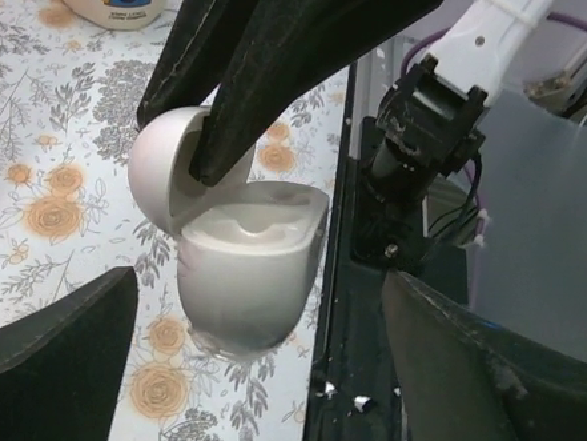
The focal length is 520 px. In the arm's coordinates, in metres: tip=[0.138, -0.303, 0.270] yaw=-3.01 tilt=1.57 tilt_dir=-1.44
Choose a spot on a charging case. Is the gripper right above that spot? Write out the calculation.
Charging case: pixel (246, 236)
Where the gripper would land: (260, 281)
Error right in the image ≈ -0.012 m
Error up in the image ≈ -0.024 m (measured in the arm's xy plane; from this camera angle, the point appears above the landing spot)
Image right, in the arm's axes = (cos(yaw), sin(yaw)) = (cos(-3.01), sin(-3.01)) = (-0.991, -0.131)
Image up, in the arm's axes = (-sin(yaw), cos(yaw)) = (0.131, -0.991)
Move = error right * image right + error up * image up = -0.012 * (-0.991, -0.131) + (-0.024) * (0.131, -0.991) = (0.009, 0.025) m
New position = tip + move = (0.138, -0.303) + (0.009, 0.025) = (0.147, -0.278) m
Distance to move = sqrt(0.009^2 + 0.025^2) = 0.027 m
Lined up (within 0.02 m)? 0.027 >= 0.02, so no
